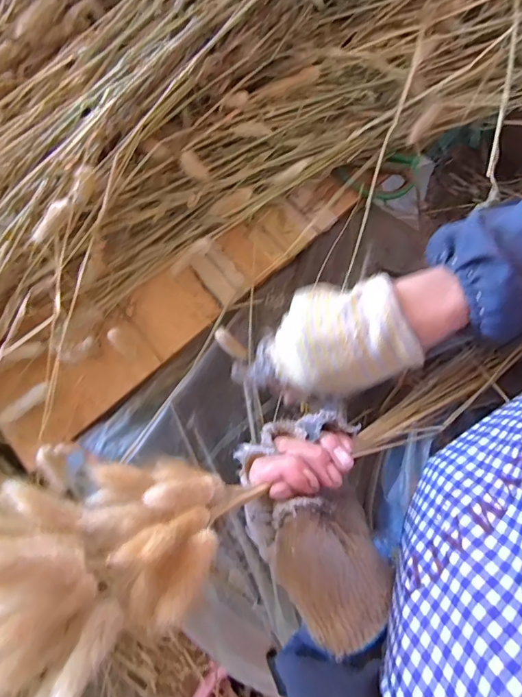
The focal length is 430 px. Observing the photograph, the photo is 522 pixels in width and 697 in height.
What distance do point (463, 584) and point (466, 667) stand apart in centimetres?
3.4

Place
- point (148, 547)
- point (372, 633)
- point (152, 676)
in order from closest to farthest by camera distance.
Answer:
point (148, 547)
point (372, 633)
point (152, 676)

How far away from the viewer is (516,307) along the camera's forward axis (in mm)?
303

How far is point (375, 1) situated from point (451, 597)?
1.621 feet

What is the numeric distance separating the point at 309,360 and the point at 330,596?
0.151 metres

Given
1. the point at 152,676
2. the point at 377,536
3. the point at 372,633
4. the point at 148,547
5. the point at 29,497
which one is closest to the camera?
the point at 148,547

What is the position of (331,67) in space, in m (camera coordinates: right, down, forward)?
(0.064, -0.258, 0.372)

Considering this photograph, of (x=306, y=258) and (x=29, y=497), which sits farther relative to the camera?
(x=306, y=258)

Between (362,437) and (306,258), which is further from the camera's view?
(306,258)

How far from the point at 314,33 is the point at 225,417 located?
1.187ft

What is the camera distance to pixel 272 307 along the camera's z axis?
1.387 feet

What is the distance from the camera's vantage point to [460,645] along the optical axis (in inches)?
7.87

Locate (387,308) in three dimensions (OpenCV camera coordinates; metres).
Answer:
(0.090, -0.030, 0.306)

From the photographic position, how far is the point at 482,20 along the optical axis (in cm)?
38.0

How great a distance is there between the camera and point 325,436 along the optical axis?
12.15 inches

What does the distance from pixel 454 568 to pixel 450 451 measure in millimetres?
88

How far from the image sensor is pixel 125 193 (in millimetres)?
386

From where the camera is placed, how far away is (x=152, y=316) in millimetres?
426

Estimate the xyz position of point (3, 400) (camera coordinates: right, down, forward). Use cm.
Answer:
(-24.5, 4.7, 42.0)

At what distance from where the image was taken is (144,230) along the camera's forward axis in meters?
0.407

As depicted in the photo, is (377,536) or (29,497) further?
(377,536)

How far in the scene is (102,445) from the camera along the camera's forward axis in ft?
1.294

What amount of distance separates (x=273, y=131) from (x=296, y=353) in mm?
213
